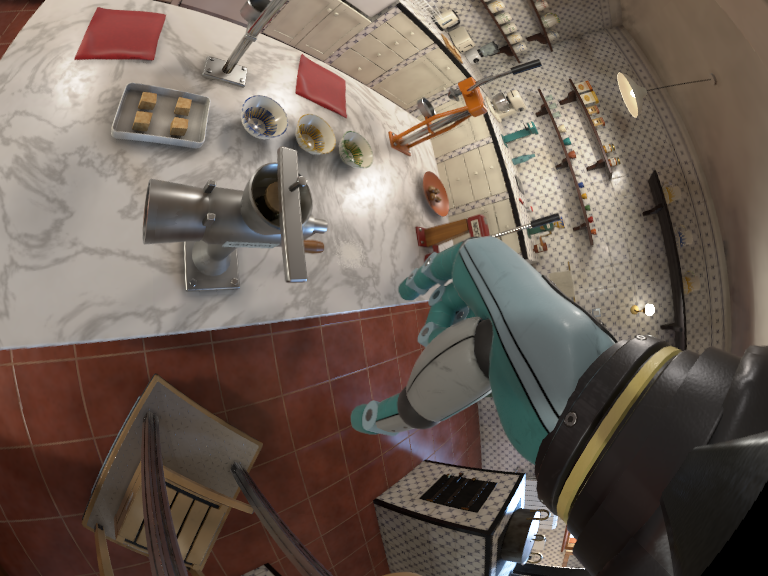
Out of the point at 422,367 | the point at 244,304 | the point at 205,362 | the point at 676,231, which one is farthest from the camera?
the point at 676,231

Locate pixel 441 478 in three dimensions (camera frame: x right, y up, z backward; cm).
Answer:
(43.0, -142.4, -185.7)

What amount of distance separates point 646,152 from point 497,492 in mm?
3188

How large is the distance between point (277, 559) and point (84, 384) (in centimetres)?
134.6

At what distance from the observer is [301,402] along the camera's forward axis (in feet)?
4.850

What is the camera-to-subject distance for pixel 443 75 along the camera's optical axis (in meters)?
2.246

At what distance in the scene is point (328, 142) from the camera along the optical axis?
28.05 inches

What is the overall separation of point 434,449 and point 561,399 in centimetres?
271.8

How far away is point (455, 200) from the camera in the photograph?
2.588 m

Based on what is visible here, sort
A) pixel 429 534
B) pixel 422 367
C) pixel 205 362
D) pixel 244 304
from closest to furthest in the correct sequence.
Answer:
pixel 422 367 < pixel 244 304 < pixel 205 362 < pixel 429 534

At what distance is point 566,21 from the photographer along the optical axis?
177.6 cm

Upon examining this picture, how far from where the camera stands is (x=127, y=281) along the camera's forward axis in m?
0.353

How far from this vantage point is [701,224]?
150.8 centimetres

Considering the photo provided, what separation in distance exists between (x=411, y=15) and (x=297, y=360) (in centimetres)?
248.5

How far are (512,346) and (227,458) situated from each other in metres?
1.309

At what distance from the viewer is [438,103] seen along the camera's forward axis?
260.7 centimetres

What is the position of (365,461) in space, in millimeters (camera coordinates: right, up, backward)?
(-123, -1158, -1731)

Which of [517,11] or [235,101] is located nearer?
[235,101]

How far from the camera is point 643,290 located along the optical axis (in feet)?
6.455

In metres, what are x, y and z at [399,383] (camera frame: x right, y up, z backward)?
(0.116, -0.714, -2.124)

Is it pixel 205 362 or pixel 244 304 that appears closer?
pixel 244 304

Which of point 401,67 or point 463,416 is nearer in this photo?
point 401,67

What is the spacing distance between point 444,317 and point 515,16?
3.498 meters
